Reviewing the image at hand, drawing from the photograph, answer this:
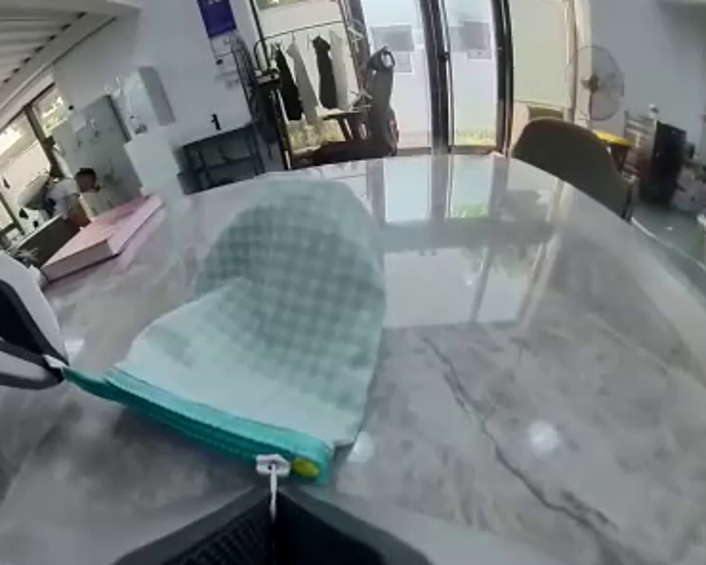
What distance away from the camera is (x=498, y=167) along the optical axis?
46.9cm

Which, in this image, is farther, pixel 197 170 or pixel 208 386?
pixel 197 170

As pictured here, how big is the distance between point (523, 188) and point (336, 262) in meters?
0.353

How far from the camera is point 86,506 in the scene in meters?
0.076

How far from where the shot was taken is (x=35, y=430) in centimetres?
10.6

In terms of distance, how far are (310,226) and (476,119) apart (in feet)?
12.667

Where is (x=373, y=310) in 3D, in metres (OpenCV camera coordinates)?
(0.011, 0.015, 0.161)

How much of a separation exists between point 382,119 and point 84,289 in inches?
88.32

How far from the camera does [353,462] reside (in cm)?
11.7

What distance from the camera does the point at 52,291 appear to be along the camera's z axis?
28.3 centimetres

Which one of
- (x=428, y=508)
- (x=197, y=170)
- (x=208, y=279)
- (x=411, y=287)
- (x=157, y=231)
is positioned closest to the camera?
(x=428, y=508)

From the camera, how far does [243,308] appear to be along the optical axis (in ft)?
0.539

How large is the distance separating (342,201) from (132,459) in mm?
190

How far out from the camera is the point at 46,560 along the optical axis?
1.79 inches

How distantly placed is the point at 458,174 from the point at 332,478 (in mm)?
439

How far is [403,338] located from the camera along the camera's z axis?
0.566 ft

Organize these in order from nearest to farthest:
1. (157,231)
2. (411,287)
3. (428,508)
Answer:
(428,508) < (411,287) < (157,231)

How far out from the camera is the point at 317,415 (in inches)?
4.81

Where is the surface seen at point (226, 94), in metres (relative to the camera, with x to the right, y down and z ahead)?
(-1.151, -1.967, 2.567)

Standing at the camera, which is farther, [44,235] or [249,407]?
[44,235]

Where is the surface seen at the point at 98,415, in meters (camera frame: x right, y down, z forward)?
(-0.160, 0.081, 0.123)

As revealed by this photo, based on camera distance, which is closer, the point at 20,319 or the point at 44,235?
the point at 20,319
